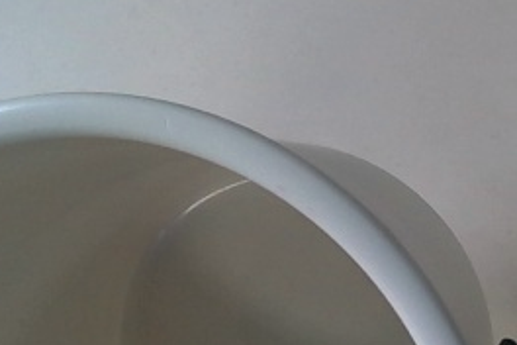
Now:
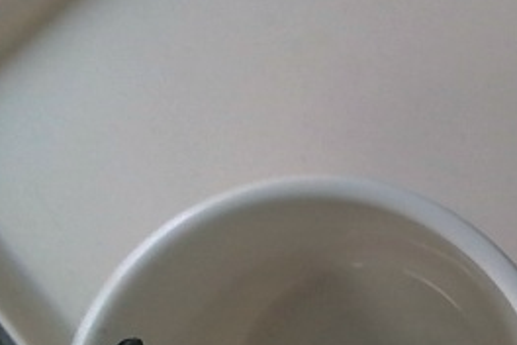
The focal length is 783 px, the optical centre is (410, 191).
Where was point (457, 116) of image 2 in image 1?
[308, 33]
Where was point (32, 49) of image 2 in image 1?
out of view
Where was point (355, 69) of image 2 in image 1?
[195, 18]
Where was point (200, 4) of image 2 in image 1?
[26, 2]
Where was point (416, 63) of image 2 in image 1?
out of view
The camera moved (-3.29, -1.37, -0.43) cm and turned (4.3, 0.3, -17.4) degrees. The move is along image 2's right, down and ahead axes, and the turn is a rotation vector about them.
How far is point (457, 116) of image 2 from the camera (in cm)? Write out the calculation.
Match in image 1: (308, 33)
Lens distortion: small
With the camera's turn undone = (308, 33) rotated by (-4.3, -0.3, 17.4) degrees = (348, 69)
Disparity in x = 348 - 457 = -109 px
Pixels from centre = 348 - 410 = -62 px
Depth = (focal length * move right - pixels from centre * move ahead) / disparity = (783 * (-3.29) - (-62) * (-0.43)) / (-109) = (-2576.07 - 26.66) / (-109) = -2602.73 / (-109) = 23.9 cm
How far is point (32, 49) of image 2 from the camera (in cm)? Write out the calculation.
Match in image 1: out of view, so can't triangulate
Estimated depth ~ 24.7 cm
